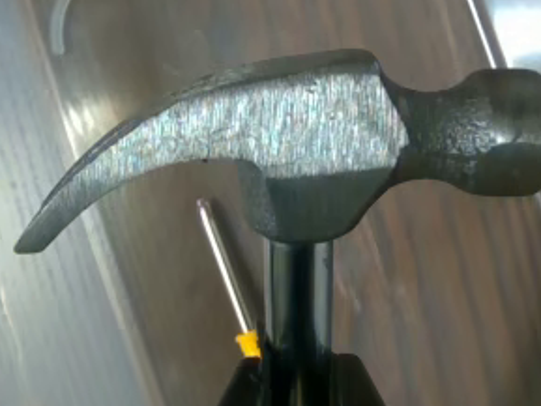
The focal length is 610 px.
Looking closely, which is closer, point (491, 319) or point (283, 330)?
point (283, 330)

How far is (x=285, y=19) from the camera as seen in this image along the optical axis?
0.745ft

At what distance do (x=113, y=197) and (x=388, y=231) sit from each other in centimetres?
10.5

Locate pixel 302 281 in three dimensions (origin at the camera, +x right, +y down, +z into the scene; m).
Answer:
(0.004, 0.010, 0.082)

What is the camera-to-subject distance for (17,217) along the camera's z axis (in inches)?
9.40

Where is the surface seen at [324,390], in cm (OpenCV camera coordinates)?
(0.8, 2.7, 8.9)

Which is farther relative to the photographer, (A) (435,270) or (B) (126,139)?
(A) (435,270)

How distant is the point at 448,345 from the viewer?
0.227m

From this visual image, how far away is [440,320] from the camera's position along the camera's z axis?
8.93 inches

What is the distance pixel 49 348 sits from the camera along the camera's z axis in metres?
0.240

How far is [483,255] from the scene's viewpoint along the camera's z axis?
225 millimetres

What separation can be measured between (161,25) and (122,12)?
1.6 cm

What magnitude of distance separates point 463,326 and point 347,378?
155 millimetres

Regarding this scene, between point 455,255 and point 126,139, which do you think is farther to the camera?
point 455,255

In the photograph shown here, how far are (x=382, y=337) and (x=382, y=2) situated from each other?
126mm

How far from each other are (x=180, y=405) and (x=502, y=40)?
0.603ft

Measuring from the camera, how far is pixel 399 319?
0.228 m

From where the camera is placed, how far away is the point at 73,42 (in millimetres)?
234

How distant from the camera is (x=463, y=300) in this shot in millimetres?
226

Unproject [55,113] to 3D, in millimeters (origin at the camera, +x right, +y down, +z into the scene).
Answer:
(-83, -35, 236)

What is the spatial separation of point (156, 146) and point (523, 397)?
0.655 ft
